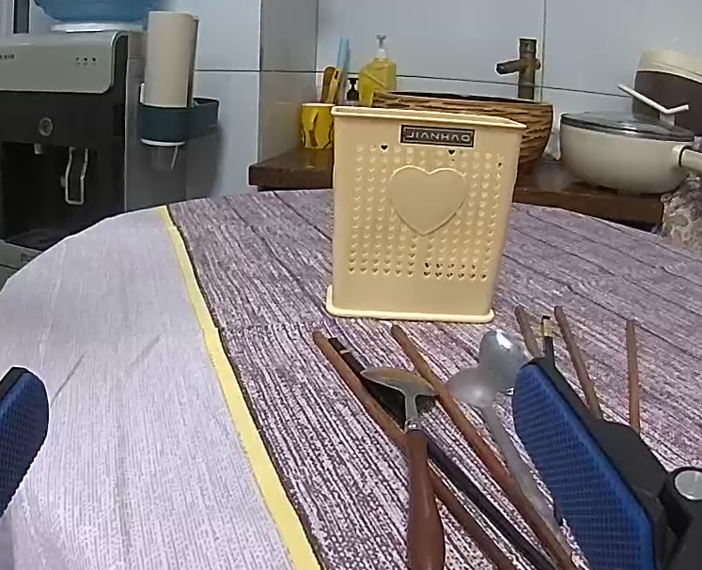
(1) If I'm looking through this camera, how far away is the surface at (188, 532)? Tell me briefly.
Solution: I'd estimate 8.7 inches.
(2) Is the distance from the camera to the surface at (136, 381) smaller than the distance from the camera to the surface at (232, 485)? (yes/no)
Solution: no
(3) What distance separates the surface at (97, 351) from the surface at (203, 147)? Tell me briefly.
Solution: Straight line: 34.5 inches.
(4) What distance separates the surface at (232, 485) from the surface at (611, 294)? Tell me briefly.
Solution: Around 16.2 inches.
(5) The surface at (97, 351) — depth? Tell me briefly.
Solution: I'd say 13.9 inches.
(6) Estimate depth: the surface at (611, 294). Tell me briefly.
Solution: It's about 20.4 inches away.
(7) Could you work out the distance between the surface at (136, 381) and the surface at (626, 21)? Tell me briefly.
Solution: Close to 56.2 inches.
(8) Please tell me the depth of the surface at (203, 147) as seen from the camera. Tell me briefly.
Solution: 45.4 inches, roughly.
